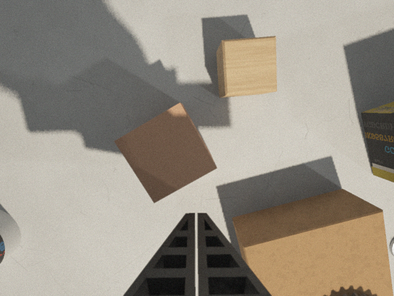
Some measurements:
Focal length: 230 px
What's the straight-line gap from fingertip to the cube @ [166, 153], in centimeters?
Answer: 4.1 cm.
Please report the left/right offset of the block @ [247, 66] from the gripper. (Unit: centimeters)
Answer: Right by 2.8 cm.
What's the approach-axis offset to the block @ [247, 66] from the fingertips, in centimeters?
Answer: 4.4 cm.
